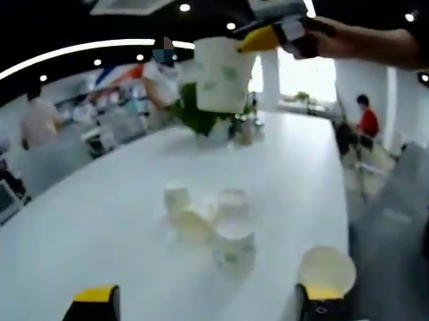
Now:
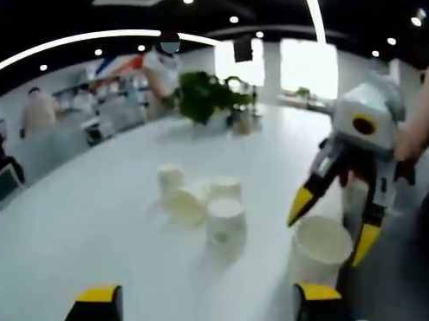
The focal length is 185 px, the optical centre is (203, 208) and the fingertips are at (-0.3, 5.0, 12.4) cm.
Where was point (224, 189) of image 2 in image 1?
[232, 206]
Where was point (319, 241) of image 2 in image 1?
[327, 270]
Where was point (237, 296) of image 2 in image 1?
[247, 314]
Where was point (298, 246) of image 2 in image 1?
[307, 272]
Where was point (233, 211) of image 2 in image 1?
[241, 233]
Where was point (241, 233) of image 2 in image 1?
[250, 253]
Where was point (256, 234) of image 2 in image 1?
[265, 251]
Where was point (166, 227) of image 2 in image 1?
[173, 245]
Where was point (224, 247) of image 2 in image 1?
[233, 267]
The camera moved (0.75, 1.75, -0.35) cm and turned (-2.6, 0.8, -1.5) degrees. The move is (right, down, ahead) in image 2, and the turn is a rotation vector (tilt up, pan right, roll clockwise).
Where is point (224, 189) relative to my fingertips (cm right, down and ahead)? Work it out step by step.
In image 1: (232, 206)
Lens distortion: too large to triangulate
Depth ≈ 29.7 cm
Right of the camera = (x - centre x) · depth / focal length = (224 - 203) · 29.7 / 185 = 3.4 cm
Down from the camera = (y - centre y) · depth / focal length = (189 - 208) · 29.7 / 185 = -3.1 cm
Offset = (right, down, depth) - fingertips = (3.4, -3.1, 29.7) - (-0.3, 5.0, 12.4) = (3.7, -8.1, 17.3) cm
Between the fingers? no
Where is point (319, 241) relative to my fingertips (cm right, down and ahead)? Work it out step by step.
In image 1: (327, 270)
Lens distortion: too large to triangulate
Depth ≈ 18.0 cm
Right of the camera ≈ 13.3 cm
Down from the camera ≈ 3.8 cm
Offset = (right, down, depth) - fingertips = (13.3, 3.8, 18.0) - (-0.3, 5.0, 12.4) = (13.6, -1.2, 5.6) cm
Between the fingers? no
